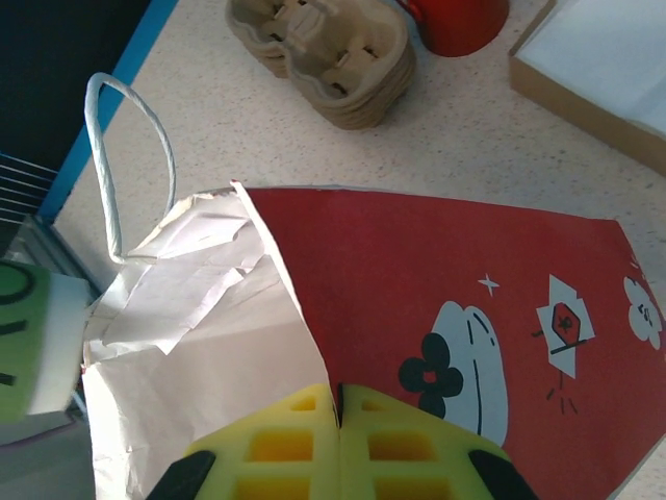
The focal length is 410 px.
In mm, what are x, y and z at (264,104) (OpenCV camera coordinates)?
(-89, -191, 520)

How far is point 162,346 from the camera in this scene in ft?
0.544

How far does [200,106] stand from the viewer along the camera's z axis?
0.570m

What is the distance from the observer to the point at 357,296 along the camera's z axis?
0.108 meters

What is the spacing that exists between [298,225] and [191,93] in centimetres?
56.2

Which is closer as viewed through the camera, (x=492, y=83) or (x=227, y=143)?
(x=492, y=83)

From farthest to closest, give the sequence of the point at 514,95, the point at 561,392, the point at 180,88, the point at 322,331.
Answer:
1. the point at 180,88
2. the point at 514,95
3. the point at 561,392
4. the point at 322,331

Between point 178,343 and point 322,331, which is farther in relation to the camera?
point 178,343

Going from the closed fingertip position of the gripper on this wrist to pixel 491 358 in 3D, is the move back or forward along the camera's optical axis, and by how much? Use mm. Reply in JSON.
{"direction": "forward", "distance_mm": 42}

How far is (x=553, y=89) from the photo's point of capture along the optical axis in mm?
335

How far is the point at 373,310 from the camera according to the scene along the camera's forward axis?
0.359ft

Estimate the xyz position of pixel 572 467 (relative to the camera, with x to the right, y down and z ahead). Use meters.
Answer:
(0.085, 0.076, 0.143)

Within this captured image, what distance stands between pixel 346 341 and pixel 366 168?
0.364m

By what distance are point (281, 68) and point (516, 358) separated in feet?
1.296

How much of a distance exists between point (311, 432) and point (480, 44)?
43.7cm

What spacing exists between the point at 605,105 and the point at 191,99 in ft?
1.654

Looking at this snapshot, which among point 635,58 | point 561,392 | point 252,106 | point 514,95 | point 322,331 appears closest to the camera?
point 322,331

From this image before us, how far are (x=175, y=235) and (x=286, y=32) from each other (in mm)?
350

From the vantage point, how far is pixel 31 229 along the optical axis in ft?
2.313

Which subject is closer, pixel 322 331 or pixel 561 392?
pixel 322 331

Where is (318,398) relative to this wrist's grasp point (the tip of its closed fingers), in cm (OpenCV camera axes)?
(-0.5, -0.6, -1.1)

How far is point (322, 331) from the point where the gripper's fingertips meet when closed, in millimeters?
17

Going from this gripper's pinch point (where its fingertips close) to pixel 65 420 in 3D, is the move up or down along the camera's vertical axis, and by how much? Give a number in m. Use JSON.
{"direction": "down", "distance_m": 0.216}

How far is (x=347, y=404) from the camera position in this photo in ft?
0.257

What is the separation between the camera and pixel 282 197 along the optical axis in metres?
0.107

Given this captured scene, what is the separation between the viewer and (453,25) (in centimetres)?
37.2

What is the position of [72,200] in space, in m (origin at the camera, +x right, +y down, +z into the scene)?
(-0.434, -0.089, 0.669)
